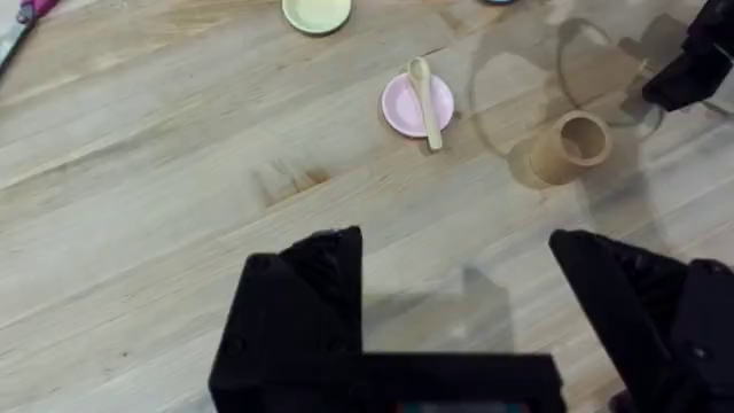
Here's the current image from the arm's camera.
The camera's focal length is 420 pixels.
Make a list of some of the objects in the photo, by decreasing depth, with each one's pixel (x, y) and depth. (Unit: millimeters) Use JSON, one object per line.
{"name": "pink plate", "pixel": [401, 109], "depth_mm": 466}
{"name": "wooden spoon", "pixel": [419, 72], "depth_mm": 464}
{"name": "brown cylindrical cup", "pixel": [578, 141], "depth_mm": 438}

